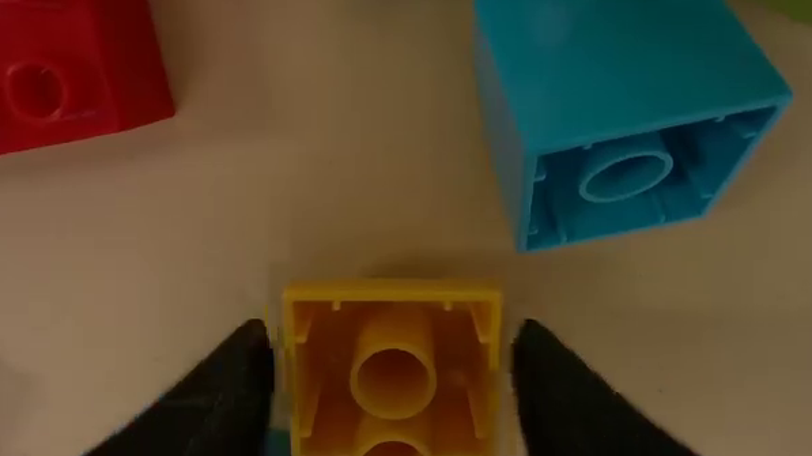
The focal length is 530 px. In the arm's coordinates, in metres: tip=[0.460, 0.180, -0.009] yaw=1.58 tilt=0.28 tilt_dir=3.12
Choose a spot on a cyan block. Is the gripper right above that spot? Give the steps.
Cyan block: at (629, 51)
Spot straight below the gripper: (391, 350)
Offset right in the picture ~ 0.032 m
Offset up in the picture ~ 0.052 m
Picture right, in the arm's axes = (cos(yaw), sin(yaw)) = (cos(1.58), sin(1.58)) = (-0.009, 1.000)
Picture up, in the arm's axes = (-sin(yaw), cos(yaw)) = (-1.000, -0.009)
Move = offset right * picture right + offset up * picture up = 0.032 * (-0.009, 1.000) + 0.052 * (-1.000, -0.009) = (-0.052, 0.032) m
Target = tip + move = (0.460, 0.180) + (-0.052, 0.032) = (0.408, 0.212) m
Distance to move = sqrt((-0.052)**2 + 0.032**2) = 0.061 m
Lined up (within 0.02 m)? 0.061 >= 0.02, so no
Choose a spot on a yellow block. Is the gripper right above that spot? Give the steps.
Yellow block: at (393, 293)
Spot straight below the gripper: (391, 350)
Offset right in the picture ~ 0.001 m
Offset up in the picture ~ 0.016 m
Picture right, in the arm's axes = (cos(yaw), sin(yaw)) = (cos(1.58), sin(1.58)) = (-0.009, 1.000)
Picture up, in the arm's axes = (-sin(yaw), cos(yaw)) = (-1.000, -0.009)
Move = offset right * picture right + offset up * picture up = 0.001 * (-0.009, 1.000) + 0.016 * (-1.000, -0.009) = (-0.016, 0.001) m
Target = tip + move = (0.460, 0.180) + (-0.016, 0.001) = (0.444, 0.181) m
Distance to move = sqrt((-0.016)**2 + 0.001**2) = 0.016 m
Lined up (within 0.02 m)? 0.016 < 0.02, so yes
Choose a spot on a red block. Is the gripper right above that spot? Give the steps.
Red block: at (71, 30)
Spot straight below the gripper: (391, 350)
Offset right in the picture ~ -0.045 m
Offset up in the picture ~ 0.056 m
Picture right, in the arm's axes = (cos(yaw), sin(yaw)) = (cos(1.58), sin(1.58)) = (-0.009, 1.000)
Picture up, in the arm's axes = (-sin(yaw), cos(yaw)) = (-1.000, -0.009)
Move = offset right * picture right + offset up * picture up = -0.045 * (-0.009, 1.000) + 0.056 * (-1.000, -0.009) = (-0.056, -0.046) m
Target = tip + move = (0.460, 0.180) + (-0.056, -0.046) = (0.404, 0.134) m
Distance to move = sqrt((-0.056)**2 + (-0.046)**2) = 0.072 m
Lined up (within 0.02 m)? 0.072 >= 0.02, so no
